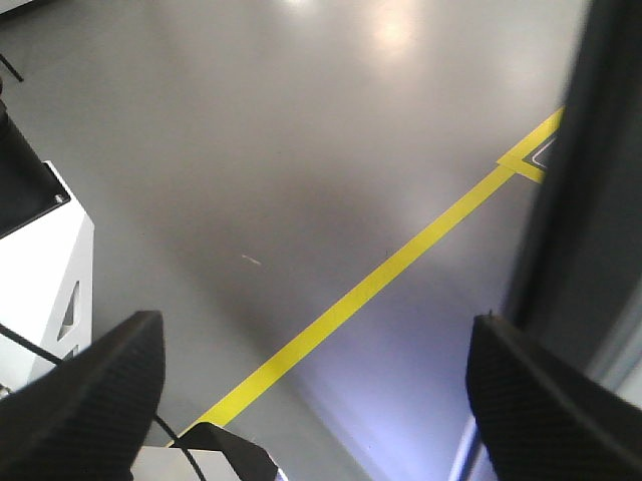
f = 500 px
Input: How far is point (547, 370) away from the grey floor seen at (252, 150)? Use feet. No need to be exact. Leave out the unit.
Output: 6
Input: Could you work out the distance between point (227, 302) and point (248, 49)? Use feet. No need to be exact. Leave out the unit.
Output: 5
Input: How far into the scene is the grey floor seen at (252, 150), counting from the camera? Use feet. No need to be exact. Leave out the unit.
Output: 6
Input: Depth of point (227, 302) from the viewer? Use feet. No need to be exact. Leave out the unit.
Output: 4
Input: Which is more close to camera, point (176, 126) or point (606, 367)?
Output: point (606, 367)
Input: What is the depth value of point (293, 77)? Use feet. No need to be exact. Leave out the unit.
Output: 7
